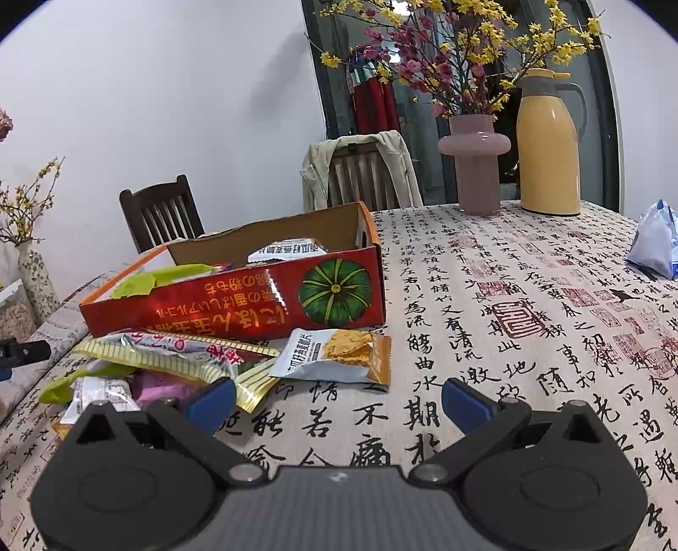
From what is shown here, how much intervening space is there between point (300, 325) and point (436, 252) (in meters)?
0.226

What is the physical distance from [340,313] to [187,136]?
1449 mm

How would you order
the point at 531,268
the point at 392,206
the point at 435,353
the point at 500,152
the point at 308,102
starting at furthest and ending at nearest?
the point at 308,102 > the point at 392,206 > the point at 500,152 > the point at 531,268 > the point at 435,353

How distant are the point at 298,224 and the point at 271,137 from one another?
5.333 feet

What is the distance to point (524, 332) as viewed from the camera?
21.5cm

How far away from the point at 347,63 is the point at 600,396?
1626 millimetres

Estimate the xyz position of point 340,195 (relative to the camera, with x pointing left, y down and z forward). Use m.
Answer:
(-0.002, -0.503, 1.384)

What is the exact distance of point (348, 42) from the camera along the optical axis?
1.548m

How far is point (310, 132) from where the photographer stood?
1769 millimetres

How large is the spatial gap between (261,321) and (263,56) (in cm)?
204.2

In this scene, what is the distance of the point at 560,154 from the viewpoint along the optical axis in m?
0.443

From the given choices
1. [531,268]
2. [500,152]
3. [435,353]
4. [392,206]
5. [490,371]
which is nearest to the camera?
[490,371]

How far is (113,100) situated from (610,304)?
1.378m

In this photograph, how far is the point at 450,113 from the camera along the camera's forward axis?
1.642 feet

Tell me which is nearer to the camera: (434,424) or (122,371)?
(434,424)

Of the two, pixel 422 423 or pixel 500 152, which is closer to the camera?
pixel 422 423

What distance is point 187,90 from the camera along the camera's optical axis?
1.169 meters

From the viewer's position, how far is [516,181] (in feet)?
10.251

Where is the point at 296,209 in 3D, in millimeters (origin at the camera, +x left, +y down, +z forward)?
(277, -610, 1928)

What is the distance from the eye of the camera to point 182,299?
247mm

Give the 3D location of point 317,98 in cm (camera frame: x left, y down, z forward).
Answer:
(14.8, -131.5, 168.7)

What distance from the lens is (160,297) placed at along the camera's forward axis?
0.807 feet
